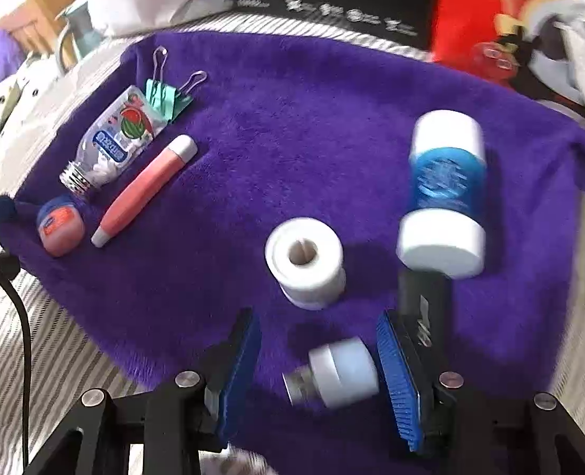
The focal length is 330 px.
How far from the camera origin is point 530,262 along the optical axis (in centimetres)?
12.3

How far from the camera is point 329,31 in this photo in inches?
9.81

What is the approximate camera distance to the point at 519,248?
0.135 metres

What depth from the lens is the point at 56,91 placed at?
32.0cm

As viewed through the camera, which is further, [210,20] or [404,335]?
[210,20]

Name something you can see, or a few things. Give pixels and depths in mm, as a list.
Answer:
- green binder clip [168,98]: 206 mm
- white-and-blue cylindrical container [445,193]: 120 mm
- small white USB plug [339,377]: 110 mm
- purple towel [313,129]: 189 mm

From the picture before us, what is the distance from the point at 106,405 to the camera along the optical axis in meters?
0.065

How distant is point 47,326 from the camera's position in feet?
0.556

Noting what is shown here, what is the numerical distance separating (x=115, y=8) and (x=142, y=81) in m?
0.161

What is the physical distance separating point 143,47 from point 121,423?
28.3 cm

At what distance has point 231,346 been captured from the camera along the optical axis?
0.093 meters

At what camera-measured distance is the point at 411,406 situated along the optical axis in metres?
0.069

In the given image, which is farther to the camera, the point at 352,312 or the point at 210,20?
the point at 210,20

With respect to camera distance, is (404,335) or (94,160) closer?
(404,335)

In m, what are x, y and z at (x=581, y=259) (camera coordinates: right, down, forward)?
(0.164, 0.013, 0.131)

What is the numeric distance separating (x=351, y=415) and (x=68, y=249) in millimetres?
193

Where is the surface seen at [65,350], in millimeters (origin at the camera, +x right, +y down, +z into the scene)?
(-145, 71, 160)

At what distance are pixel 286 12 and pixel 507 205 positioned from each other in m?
0.264
